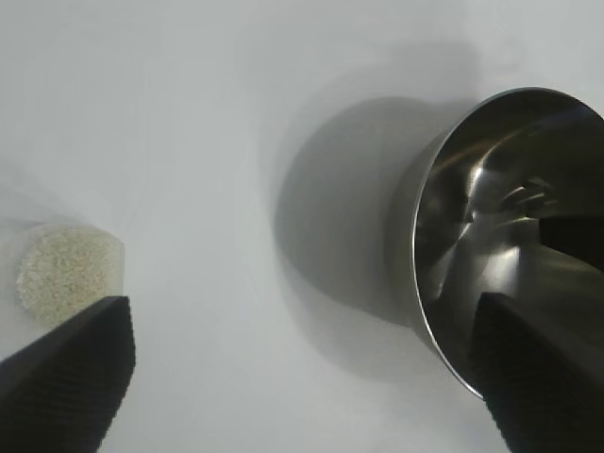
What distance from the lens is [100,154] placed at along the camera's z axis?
1.042ft

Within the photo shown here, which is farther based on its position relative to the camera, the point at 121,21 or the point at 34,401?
the point at 121,21

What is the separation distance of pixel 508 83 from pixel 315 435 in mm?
334

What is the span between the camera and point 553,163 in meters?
0.370

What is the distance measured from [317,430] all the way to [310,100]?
9.78 inches

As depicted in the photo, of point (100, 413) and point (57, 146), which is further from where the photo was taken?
point (57, 146)

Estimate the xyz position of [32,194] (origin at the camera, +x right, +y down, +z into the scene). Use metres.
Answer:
(-0.170, -0.012, 0.303)

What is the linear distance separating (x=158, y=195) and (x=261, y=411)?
169 mm

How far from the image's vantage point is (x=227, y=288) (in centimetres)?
34.5

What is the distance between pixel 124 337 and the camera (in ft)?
0.387

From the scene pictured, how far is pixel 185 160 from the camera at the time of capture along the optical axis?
13.27 inches

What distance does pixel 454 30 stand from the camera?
422mm

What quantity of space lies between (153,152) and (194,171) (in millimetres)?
30

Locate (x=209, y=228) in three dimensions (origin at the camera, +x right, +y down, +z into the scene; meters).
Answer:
(-0.069, 0.010, 0.342)

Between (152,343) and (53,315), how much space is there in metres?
0.063

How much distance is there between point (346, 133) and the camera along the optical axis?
0.383 meters

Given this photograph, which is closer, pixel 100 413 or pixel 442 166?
pixel 100 413

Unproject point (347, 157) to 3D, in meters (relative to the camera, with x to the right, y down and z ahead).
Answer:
(0.031, -0.045, 0.383)

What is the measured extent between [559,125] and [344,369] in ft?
0.778

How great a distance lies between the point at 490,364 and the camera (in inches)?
4.50

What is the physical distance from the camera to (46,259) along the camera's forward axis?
0.988ft
